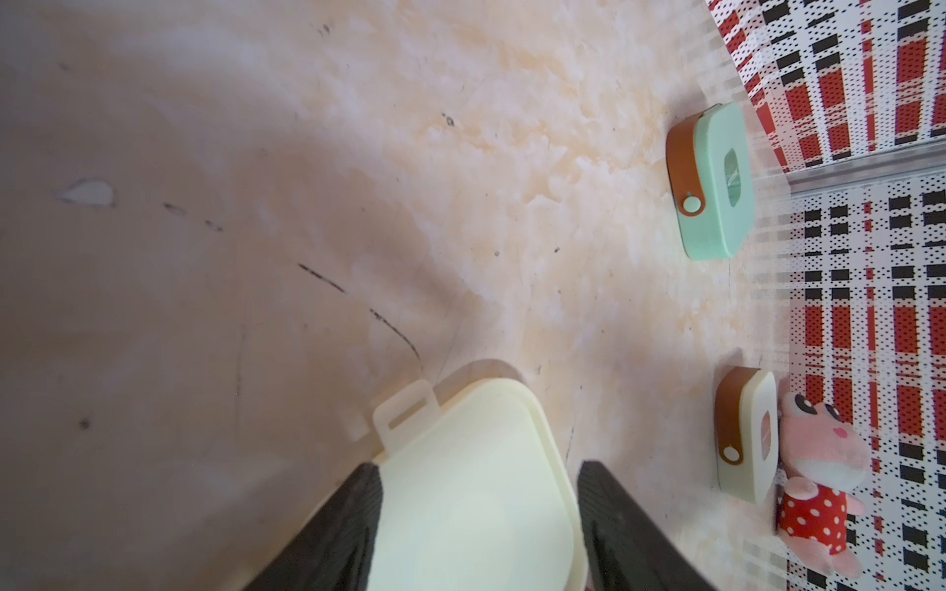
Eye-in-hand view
Aligning the TCP with the mint green case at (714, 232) requires a shift to the right.
In the tool frame, the mint green case's up/down displacement from the approach line is 0.013m up.
From the end effector fingertips to the lid at (478, 526) it is 0.048m.
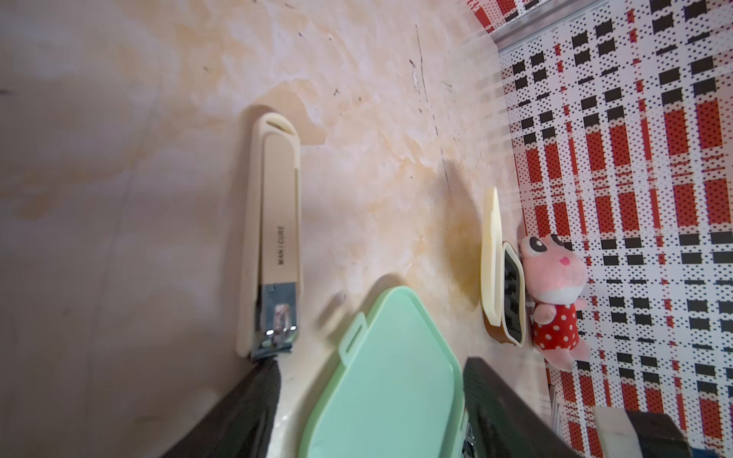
Aligning the TCP with the pink frog toy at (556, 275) requires a shift to the right.
In the tool frame, the small clipper at (271, 250)'s up/down displacement from the approach line is 0.038m up.
From the end effector fingertips to the lid at (388, 409) it is 0.067m.
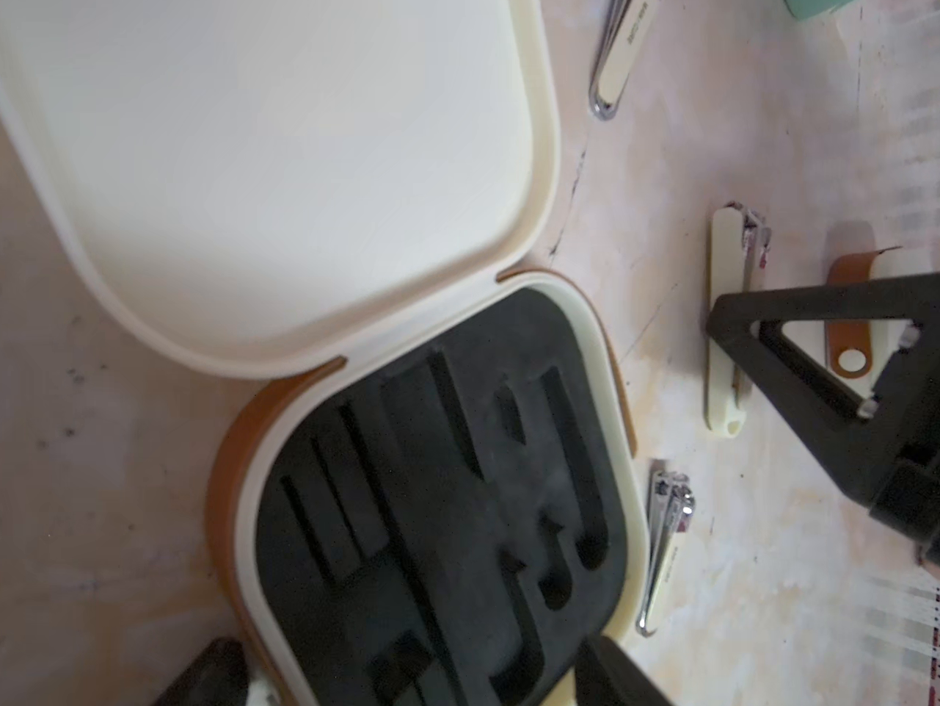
Aligning the TCP with the lid at (281, 123) requires a shift to the left.
In the tool frame, the lid at (281, 123)'s up/down displacement from the approach line is 0.087m up.
